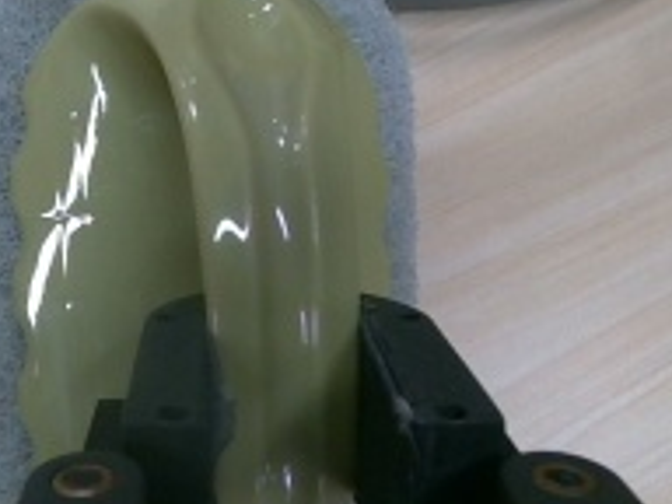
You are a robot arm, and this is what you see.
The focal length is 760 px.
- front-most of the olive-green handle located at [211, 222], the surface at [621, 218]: the olive-green handle located at [211, 222]
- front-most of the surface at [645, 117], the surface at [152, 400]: the surface at [152, 400]
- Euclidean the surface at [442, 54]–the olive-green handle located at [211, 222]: 0.155 metres
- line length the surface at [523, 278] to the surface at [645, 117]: 0.062 metres
